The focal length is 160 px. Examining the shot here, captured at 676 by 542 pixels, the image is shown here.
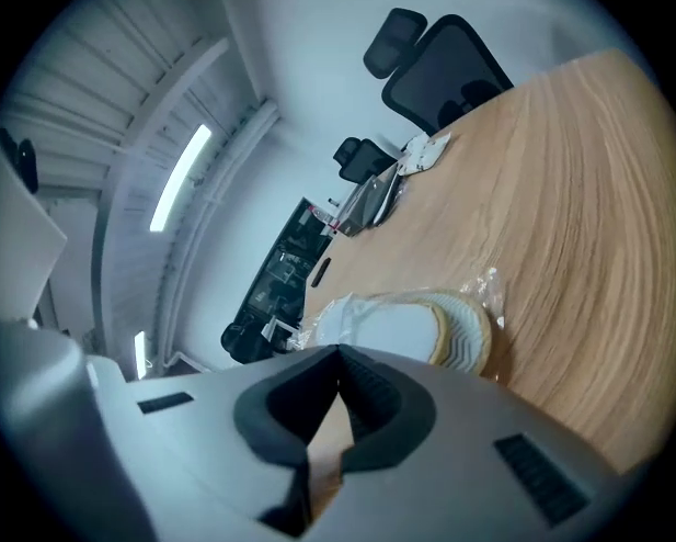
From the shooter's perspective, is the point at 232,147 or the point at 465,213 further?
the point at 232,147

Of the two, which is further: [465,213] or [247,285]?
[247,285]

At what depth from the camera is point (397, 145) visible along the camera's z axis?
146.3 centimetres

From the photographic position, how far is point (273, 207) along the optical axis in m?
2.699

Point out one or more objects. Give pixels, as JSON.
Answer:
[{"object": "bagged slipper", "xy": [410, 326]}]

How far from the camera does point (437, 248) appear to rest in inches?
7.85

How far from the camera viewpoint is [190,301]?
2.827 metres

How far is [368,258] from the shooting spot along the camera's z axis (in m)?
0.394

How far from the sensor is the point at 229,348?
1.211 meters

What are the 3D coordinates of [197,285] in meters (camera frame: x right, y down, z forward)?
(-2.847, 0.315, 2.784)

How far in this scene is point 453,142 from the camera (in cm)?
28.4

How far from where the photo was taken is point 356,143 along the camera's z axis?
1448mm

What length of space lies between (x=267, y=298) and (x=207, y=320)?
151.0cm

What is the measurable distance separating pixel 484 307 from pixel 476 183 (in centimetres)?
18.3

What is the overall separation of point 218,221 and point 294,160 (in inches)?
68.54

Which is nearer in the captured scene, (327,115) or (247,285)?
(327,115)

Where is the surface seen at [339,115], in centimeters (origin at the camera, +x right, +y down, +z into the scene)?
(1.4, -175.3, 146.1)

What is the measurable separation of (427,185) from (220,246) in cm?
336.9
